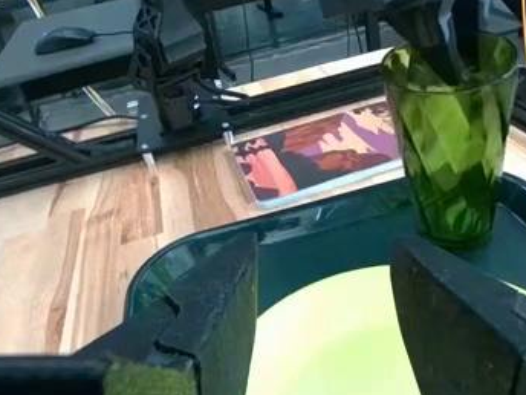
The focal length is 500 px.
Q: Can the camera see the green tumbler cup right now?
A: Yes.
